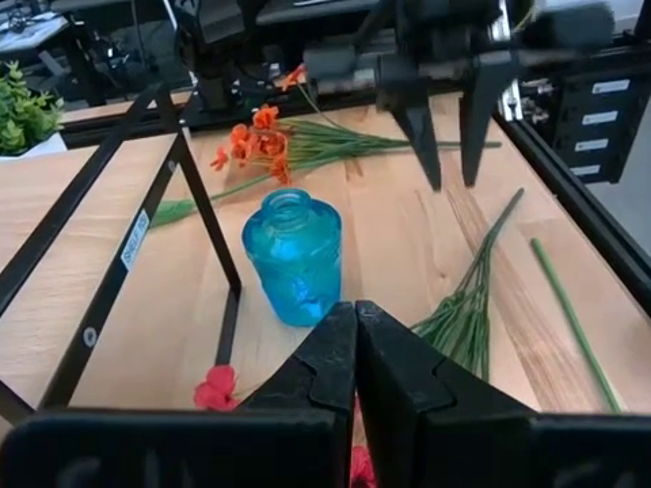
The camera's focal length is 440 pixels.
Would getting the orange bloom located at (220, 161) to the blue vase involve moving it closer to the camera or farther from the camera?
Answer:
closer
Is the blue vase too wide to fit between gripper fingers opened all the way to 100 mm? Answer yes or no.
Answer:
no
